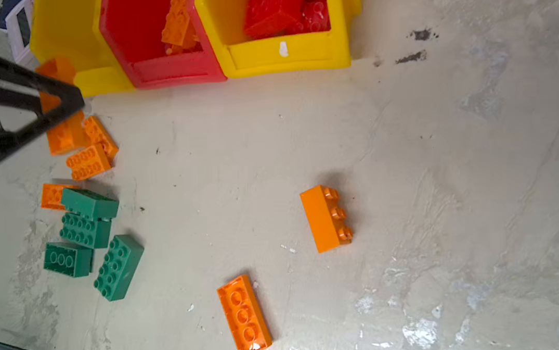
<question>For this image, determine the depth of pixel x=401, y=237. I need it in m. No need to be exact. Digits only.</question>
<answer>0.28</answer>
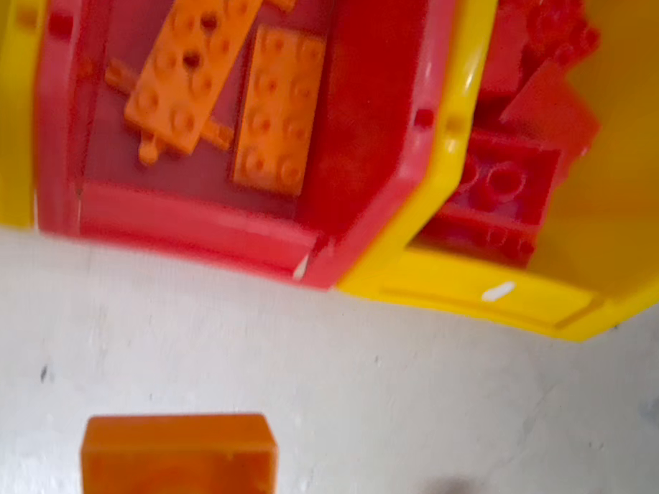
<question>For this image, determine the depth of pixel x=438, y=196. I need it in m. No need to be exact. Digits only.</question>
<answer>0.17</answer>
